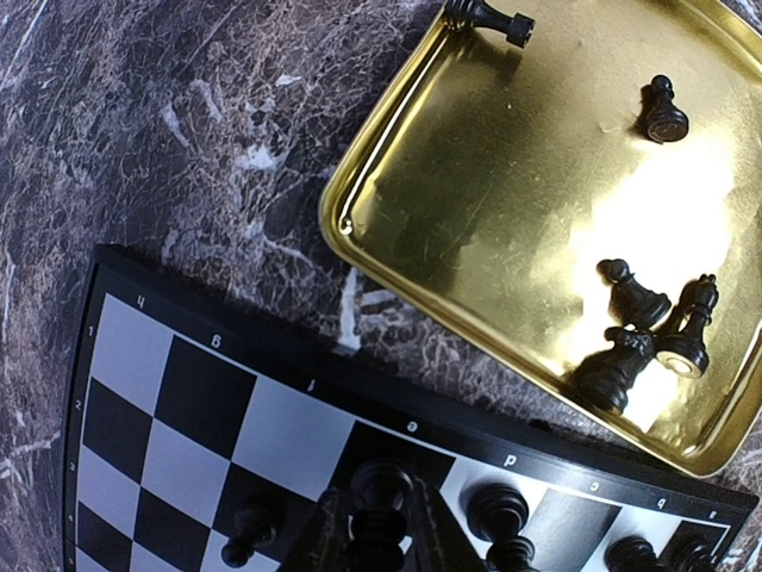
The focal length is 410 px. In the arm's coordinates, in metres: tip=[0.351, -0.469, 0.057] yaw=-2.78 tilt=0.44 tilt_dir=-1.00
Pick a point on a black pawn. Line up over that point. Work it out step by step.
Black pawn: pixel (638, 306)
Going straight down, the gripper lands at: (380, 504)
Error right in the image ≈ 0.081 m
Error up in the image ≈ 0.046 m
Image right, in the arm's axes = (cos(yaw), sin(yaw)) = (cos(-2.78), sin(-2.78)) = (-0.935, -0.354)
Image up, in the arm's axes = (-sin(yaw), cos(yaw)) = (0.354, -0.935)
Move = error right × image right + error up × image up = 0.081 × (-0.935, -0.354) + 0.046 × (0.354, -0.935) = (-0.059, -0.072) m
New position = tip + move = (0.351, -0.469) + (-0.059, -0.072) = (0.292, -0.541) m
Length of the move = √((-0.059)² + (-0.072)²) = 0.093 m
Lined up before moving (within 0.02 m)? 0.093 ≥ 0.02, so no
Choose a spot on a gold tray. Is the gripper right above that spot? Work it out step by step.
Gold tray: pixel (498, 173)
Going straight down, the gripper lands at: (380, 504)
Error right in the image ≈ 0.036 m
Error up in the image ≈ 0.089 m
Image right, in the arm's axes = (cos(yaw), sin(yaw)) = (cos(-2.78), sin(-2.78)) = (-0.935, -0.354)
Image up, in the arm's axes = (-sin(yaw), cos(yaw)) = (0.354, -0.935)
Move = error right × image right + error up × image up = 0.036 × (-0.935, -0.354) + 0.089 × (0.354, -0.935) = (-0.002, -0.096) m
New position = tip + move = (0.351, -0.469) + (-0.002, -0.096) = (0.349, -0.565) m
Length of the move = √((-0.002)² + (-0.096)²) = 0.096 m
Lined up (within 0.02 m)? 0.096 ≥ 0.02, so no
